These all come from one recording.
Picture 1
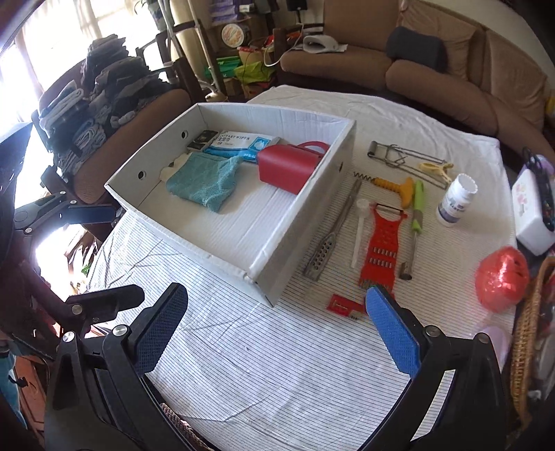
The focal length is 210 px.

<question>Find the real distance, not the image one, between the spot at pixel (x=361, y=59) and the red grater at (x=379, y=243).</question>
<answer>approx 1062 millimeters</answer>
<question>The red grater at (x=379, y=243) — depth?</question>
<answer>It's 292 millimeters away.</answer>
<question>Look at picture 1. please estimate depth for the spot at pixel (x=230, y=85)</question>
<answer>It's about 1513 millimeters away.</answer>
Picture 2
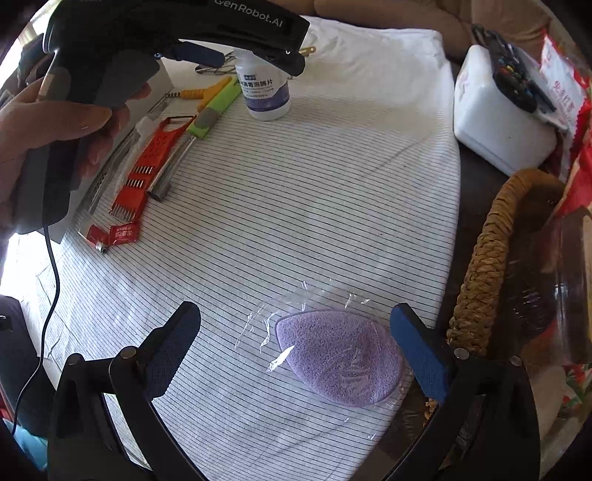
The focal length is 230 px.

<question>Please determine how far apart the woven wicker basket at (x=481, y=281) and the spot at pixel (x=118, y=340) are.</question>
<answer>About 286 millimeters, straight-line.</answer>
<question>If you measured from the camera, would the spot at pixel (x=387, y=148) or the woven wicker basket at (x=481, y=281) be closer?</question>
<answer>The woven wicker basket at (x=481, y=281), I think.</answer>
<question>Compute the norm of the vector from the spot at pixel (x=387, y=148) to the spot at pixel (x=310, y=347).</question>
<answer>Roughly 190 millimeters.</answer>
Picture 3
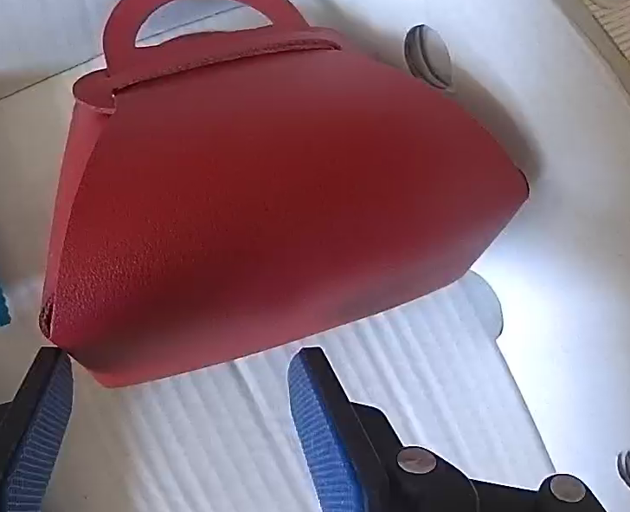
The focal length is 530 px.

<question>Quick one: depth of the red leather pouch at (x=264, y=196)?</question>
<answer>I'd estimate 111 millimeters.</answer>
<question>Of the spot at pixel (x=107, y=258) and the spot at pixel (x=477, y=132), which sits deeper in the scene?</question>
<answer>The spot at pixel (x=477, y=132) is farther.</answer>
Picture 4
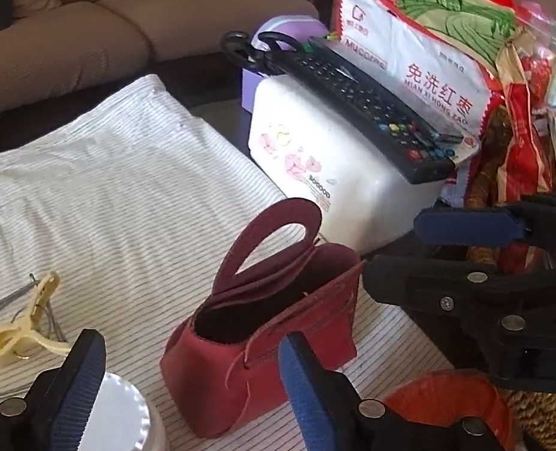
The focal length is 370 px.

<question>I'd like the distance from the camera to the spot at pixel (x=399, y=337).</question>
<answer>Looks like 264 millimeters.</answer>
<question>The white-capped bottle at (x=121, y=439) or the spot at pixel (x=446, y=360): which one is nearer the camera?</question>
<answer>The nearer one is the white-capped bottle at (x=121, y=439).</answer>
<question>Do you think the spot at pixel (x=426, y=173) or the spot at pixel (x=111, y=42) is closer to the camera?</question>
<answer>That's the spot at pixel (x=426, y=173).</answer>
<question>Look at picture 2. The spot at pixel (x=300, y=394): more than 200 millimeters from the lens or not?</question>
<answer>No</answer>
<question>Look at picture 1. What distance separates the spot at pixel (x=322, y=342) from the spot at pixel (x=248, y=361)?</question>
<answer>Best guess: 100 millimeters.</answer>
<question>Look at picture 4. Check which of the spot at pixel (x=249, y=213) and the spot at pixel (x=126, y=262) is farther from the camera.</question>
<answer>The spot at pixel (x=249, y=213), I'd say.</answer>
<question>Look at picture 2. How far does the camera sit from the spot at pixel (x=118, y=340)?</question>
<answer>Around 158 millimeters.</answer>
